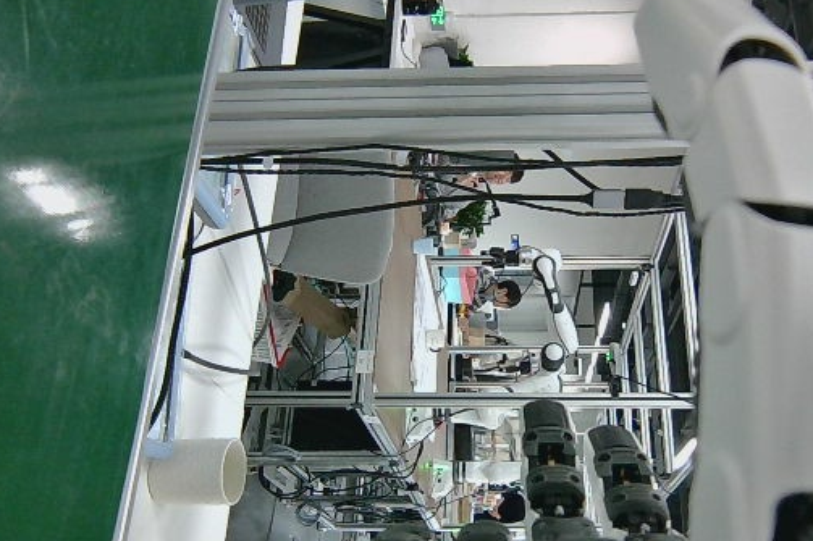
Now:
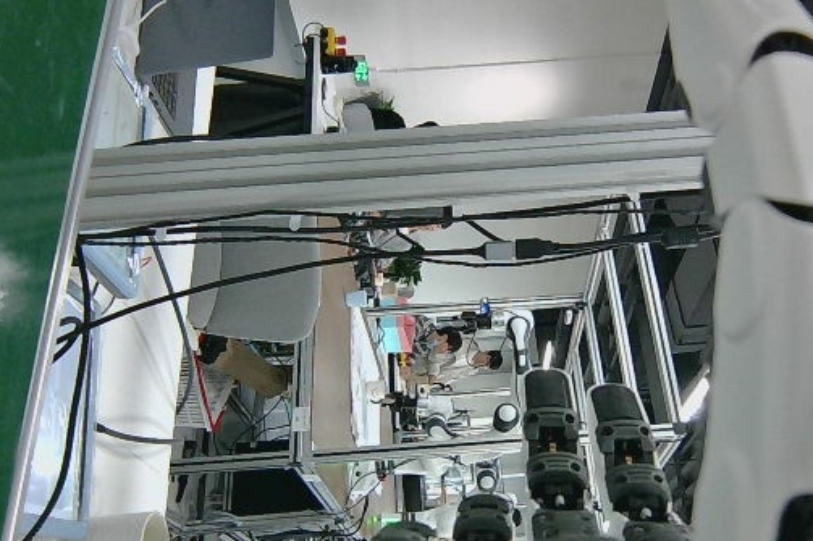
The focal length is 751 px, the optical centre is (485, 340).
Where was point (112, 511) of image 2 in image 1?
[192, 434]
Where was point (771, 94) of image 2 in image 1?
moved
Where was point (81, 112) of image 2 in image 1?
[211, 30]
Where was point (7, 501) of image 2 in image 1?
[138, 412]
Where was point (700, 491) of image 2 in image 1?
on the gripper
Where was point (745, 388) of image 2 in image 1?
on the gripper
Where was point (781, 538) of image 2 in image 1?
on the gripper
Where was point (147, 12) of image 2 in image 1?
out of view
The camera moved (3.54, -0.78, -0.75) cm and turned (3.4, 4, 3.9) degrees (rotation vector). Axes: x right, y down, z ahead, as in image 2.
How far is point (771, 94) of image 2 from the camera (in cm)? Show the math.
Match in image 1: it moved, so can't triangulate
Depth: about 11.0 cm
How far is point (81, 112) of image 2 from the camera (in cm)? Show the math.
Match in image 1: (211, 30)
Lens distortion: small
With the camera's turn undone = (211, 30) rotated by (-3.4, -4, -3.9) degrees = (137, 94)
Parallax in x = 137 - 81 = 56 px
Pixels from centre = 137 - 485 = -348 px
Depth = (focal length * move right - pixels from centre * move ahead) / parallax = (751 * 3.54 - (-348) * (-0.75)) / 56 = (2658.54 - 261) / 56 = 2397.54 / 56 = 42.8 cm
